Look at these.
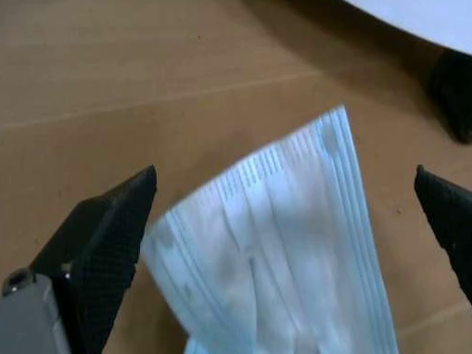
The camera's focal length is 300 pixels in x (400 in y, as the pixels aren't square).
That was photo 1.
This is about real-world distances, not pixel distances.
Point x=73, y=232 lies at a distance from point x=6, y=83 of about 16 centimeters.
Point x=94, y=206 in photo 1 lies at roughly 9 centimeters from the camera.
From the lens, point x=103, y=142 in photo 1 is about 18 centimeters away.
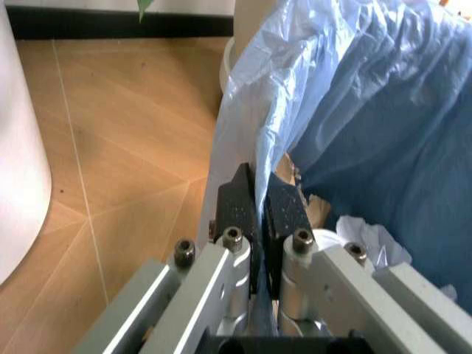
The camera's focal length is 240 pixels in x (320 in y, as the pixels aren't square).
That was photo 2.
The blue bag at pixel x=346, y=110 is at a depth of 20 centimeters.
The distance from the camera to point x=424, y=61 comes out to 17 centimeters.
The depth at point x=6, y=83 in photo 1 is 20 centimeters.
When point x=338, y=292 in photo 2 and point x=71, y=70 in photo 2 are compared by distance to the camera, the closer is point x=338, y=292 in photo 2.
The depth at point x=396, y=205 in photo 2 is 23 centimeters.
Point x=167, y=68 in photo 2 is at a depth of 67 centimeters.
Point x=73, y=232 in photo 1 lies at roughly 8 centimeters from the camera.
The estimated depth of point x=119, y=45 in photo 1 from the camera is 22 centimeters.
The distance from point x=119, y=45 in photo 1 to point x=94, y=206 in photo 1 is 15 centimeters.
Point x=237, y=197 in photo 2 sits 11 centimeters from the camera.
